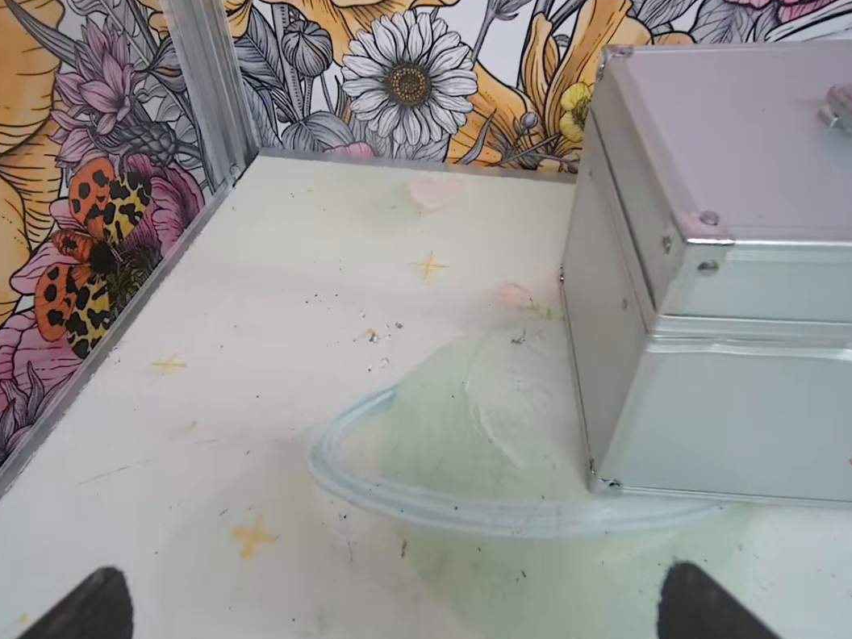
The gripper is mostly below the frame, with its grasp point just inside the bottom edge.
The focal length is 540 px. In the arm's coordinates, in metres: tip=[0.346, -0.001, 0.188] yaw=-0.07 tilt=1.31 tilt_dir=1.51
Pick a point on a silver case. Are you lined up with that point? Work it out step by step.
Silver case: at (748, 363)
Spot straight below the gripper: below the picture
Offset right in the picture: about 0.133 m
Offset up in the picture: about 0.100 m
Picture right, in the arm's axes = (cos(yaw), sin(yaw)) = (cos(-0.07), sin(-0.07)) = (0.998, -0.070)
Picture up, in the arm's axes = (-sin(yaw), cos(yaw)) = (0.070, 0.998)
Move = offset right * picture right + offset up * picture up = 0.133 * (0.998, -0.070) + 0.100 * (0.070, 0.998) = (0.140, 0.090) m
Goal = tip + move = (0.346, -0.001) + (0.140, 0.090) = (0.486, 0.089) m
Distance to move = sqrt(0.140^2 + 0.090^2) = 0.166 m
Lined up (within 0.02 m)? 0.166 >= 0.02, so no
